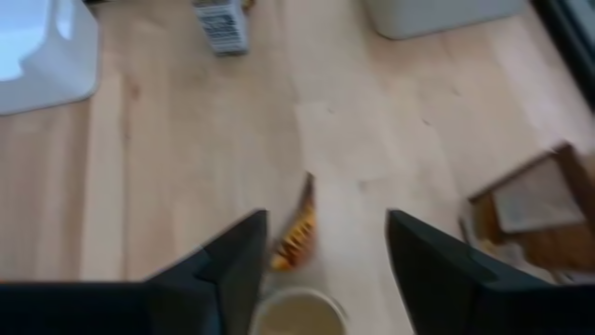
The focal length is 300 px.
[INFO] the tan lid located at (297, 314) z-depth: 0.17 m
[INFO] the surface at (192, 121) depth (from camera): 0.33 m
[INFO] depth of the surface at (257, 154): 0.32 m
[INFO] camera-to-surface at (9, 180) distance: 0.32 m
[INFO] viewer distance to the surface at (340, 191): 0.30 m
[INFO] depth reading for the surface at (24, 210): 0.31 m
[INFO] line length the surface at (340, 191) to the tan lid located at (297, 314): 0.15 m
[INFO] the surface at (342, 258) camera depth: 0.28 m
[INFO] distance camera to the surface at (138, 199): 0.31 m
